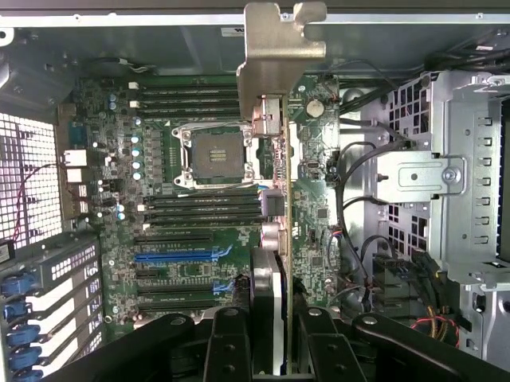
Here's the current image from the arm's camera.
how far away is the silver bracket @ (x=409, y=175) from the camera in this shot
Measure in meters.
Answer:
The camera is 0.294 m from the silver bracket @ (x=409, y=175).
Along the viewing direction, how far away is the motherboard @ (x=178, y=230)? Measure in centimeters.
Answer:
It's about 36.6 cm away.
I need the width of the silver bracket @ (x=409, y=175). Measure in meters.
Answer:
0.047 m wide.
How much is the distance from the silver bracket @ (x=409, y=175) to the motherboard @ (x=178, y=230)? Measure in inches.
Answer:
I'd say 10.0 in.
